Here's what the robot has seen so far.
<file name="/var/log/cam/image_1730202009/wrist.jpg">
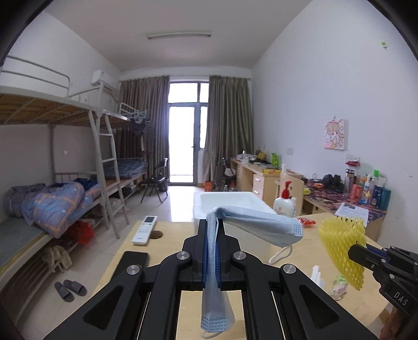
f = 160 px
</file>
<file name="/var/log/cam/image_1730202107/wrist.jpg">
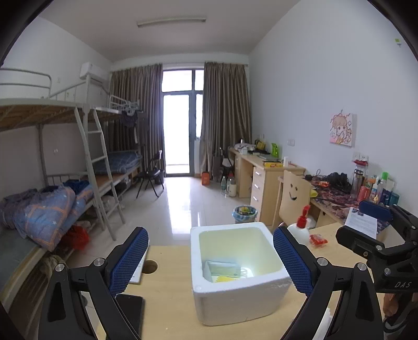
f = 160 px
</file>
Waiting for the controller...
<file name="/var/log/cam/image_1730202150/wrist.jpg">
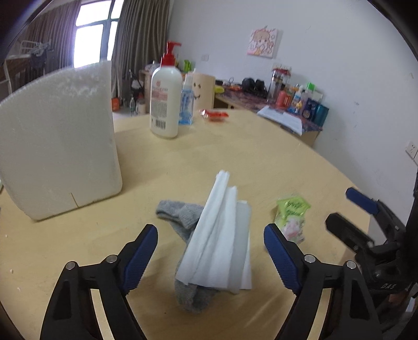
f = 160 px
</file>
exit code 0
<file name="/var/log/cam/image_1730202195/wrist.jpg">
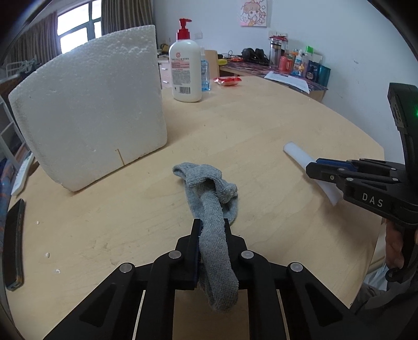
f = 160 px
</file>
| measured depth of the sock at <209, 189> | 12 centimetres |
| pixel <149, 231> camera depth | 13 centimetres |
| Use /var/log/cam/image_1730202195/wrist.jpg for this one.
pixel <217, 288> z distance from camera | 6 centimetres |
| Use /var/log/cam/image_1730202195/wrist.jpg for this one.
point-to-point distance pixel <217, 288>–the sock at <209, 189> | 7 centimetres |
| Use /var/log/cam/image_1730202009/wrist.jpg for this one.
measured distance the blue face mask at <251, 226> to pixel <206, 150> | 366 centimetres |
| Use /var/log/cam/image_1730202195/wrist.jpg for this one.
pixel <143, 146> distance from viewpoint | 19 centimetres |
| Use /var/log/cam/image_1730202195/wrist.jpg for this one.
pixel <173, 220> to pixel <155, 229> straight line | 2 centimetres |
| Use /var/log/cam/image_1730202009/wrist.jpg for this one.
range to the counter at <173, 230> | 55 centimetres |
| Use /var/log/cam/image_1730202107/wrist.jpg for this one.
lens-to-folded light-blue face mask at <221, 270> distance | 36 centimetres |
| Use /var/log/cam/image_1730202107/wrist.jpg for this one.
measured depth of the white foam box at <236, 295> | 20 centimetres |
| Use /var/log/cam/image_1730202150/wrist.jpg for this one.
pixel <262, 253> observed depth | 16 centimetres |
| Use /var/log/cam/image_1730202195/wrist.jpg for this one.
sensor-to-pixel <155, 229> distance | 13 centimetres |
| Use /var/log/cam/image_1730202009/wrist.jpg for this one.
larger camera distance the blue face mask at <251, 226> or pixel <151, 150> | pixel <151, 150> |
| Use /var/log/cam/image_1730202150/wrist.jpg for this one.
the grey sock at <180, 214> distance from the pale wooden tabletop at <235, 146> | 23 centimetres |
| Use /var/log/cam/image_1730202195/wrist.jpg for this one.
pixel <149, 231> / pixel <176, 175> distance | 7 centimetres |
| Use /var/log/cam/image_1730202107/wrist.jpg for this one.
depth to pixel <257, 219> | 189 centimetres |
